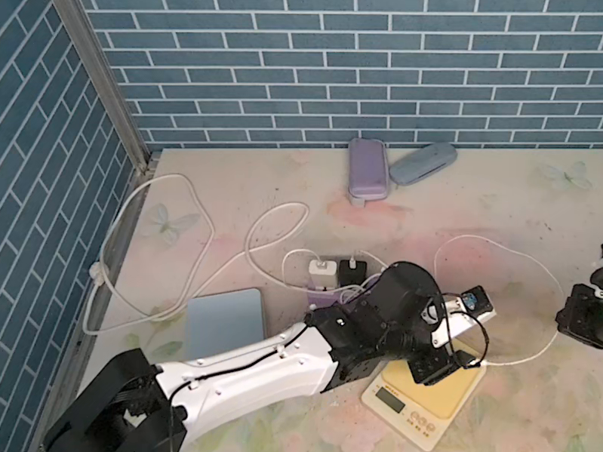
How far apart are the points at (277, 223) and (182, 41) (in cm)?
39.1
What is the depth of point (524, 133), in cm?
123.5
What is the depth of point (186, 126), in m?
1.21
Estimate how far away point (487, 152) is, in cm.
124.1
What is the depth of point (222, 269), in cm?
103.3
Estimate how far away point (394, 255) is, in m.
1.09
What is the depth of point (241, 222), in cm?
111.7
